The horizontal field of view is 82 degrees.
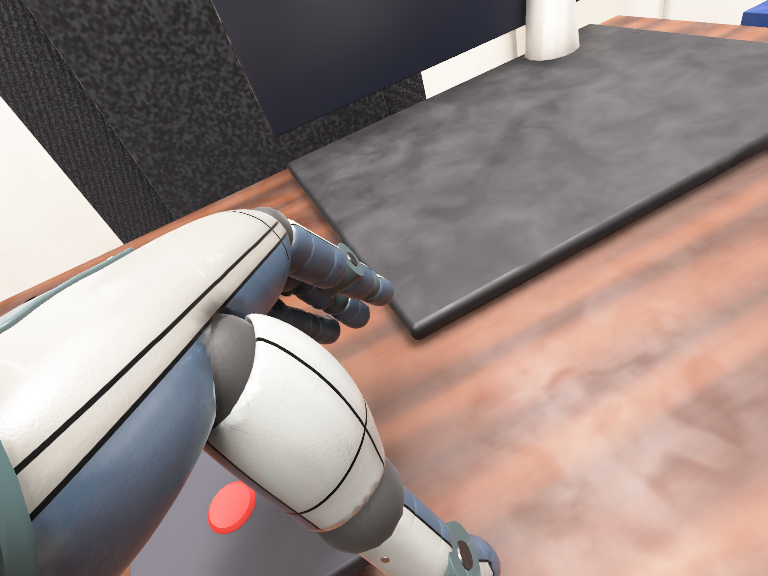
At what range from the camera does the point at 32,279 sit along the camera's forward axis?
4.379ft

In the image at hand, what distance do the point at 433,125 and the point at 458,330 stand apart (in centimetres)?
29.7

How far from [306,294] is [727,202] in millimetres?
308

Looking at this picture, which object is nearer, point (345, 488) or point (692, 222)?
point (345, 488)

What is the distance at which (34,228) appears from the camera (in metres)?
1.26

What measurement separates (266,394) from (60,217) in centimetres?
152.4

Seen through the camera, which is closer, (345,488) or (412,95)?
(345,488)

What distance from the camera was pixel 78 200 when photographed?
1273 millimetres

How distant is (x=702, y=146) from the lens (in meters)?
0.34

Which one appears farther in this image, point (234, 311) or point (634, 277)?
point (634, 277)

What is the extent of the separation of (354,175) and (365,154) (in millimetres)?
44

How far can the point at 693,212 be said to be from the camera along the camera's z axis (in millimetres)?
313

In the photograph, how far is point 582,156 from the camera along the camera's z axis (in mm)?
374

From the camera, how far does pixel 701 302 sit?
10.18 inches

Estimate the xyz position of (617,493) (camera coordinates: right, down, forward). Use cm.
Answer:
(10.5, 9.3, 19.9)

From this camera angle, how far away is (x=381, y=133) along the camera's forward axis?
523 millimetres

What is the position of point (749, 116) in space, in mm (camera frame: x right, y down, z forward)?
(291, -136, 352)

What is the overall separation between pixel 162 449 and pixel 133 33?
0.72 meters

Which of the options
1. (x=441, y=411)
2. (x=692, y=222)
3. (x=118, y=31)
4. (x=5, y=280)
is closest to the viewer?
(x=441, y=411)

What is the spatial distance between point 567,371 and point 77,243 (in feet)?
4.93

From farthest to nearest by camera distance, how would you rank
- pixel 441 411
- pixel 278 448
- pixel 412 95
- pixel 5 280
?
pixel 5 280 > pixel 412 95 > pixel 441 411 > pixel 278 448

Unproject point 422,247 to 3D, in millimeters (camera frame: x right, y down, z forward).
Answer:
(30, -31, 343)

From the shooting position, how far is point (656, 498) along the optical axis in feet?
0.64
